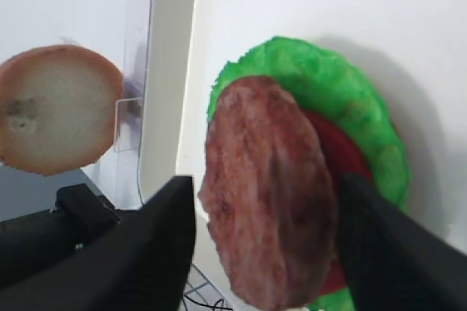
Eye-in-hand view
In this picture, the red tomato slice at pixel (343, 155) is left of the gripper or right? right
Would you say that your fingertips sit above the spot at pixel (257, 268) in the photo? yes
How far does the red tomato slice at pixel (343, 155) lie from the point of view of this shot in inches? 6.0
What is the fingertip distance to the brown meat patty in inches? 0.1
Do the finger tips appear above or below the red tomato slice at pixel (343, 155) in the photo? below
